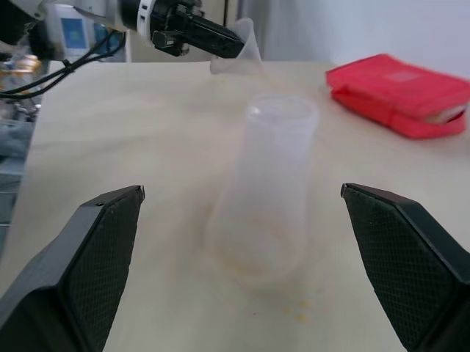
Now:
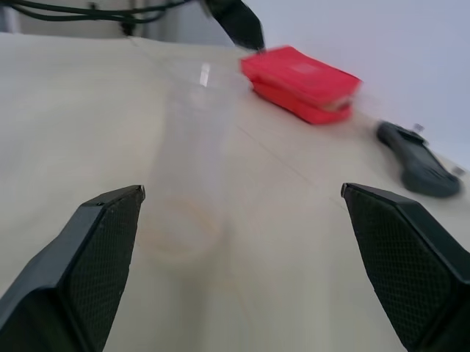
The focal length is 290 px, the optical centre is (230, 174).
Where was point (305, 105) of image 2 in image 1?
[401, 118]
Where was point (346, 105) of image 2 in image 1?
[457, 115]
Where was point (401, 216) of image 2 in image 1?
on the gripper
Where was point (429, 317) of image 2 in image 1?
on the gripper
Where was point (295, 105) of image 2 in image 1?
[389, 118]
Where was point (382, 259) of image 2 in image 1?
on the gripper
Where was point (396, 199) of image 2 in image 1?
on the gripper
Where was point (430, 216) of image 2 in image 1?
on the gripper
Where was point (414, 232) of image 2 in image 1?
on the gripper
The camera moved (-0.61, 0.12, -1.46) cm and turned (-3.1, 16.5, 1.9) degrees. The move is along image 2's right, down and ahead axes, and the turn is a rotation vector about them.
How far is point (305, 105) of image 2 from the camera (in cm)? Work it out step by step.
In image 1: (401, 118)
Lens distortion: small
Corrected for the turn = (401, 118) rotated by (3.1, -16.5, -1.9) degrees = (302, 105)
Shift in x = 302 - 305 = -3 px, too small to triangulate
Estimated depth ≈ 59.0 cm
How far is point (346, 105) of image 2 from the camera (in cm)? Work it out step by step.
In image 1: (457, 115)
Lens distortion: small
Corrected for the turn = (457, 115) rotated by (3.1, -16.5, -1.9) degrees = (344, 104)
Shift in x = 344 - 346 = -2 px, too small to triangulate
Estimated depth ≈ 65.5 cm
